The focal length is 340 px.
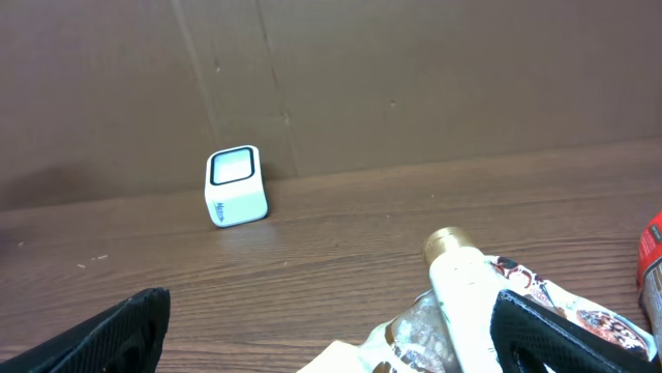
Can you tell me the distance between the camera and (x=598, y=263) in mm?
331

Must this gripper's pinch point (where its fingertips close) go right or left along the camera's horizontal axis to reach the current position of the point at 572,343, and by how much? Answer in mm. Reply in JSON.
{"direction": "right", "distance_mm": 48}

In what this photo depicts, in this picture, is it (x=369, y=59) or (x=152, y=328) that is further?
(x=369, y=59)

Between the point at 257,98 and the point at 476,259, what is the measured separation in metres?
0.47

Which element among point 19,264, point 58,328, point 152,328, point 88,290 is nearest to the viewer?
point 152,328

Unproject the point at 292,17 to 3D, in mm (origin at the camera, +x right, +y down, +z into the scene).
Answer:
(-57, -267, 532)

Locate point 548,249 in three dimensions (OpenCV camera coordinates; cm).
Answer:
(24.0, 7.0, 36.2)

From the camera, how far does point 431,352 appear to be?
0.25m

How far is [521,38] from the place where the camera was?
504mm

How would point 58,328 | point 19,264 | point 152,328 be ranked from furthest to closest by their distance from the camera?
point 19,264
point 58,328
point 152,328

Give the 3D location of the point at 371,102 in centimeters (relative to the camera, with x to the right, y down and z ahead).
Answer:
(7.5, -14.2, 57.7)

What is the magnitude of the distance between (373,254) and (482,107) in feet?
1.08

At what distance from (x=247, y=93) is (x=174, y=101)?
14.6 centimetres

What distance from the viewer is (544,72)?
1.707 feet

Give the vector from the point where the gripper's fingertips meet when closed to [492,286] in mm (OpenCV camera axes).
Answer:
(124, 41, 156)

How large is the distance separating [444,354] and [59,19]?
77.4 centimetres

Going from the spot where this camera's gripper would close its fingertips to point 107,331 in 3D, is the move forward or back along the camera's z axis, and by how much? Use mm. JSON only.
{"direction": "back", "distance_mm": 24}

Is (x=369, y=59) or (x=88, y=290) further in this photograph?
(x=369, y=59)

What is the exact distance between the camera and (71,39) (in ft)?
1.96

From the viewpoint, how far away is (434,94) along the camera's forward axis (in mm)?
557

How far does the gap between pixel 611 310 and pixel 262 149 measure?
0.55 m

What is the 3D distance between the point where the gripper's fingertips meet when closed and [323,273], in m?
0.30

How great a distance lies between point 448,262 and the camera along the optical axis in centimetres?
27.4

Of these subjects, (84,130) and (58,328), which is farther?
(84,130)

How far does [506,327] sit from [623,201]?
0.46 m

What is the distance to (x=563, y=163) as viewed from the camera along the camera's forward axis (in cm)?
52.7

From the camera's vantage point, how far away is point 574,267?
1.089 ft
